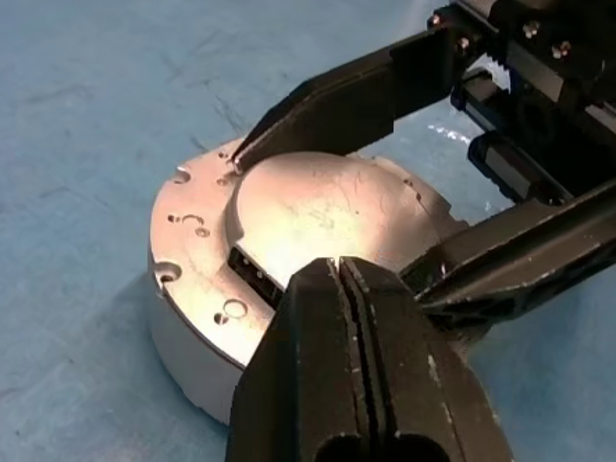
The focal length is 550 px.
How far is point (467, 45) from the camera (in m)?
0.146
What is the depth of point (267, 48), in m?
0.312
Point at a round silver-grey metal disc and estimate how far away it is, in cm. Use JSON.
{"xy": [299, 208], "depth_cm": 13.2}
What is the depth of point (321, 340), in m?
0.070
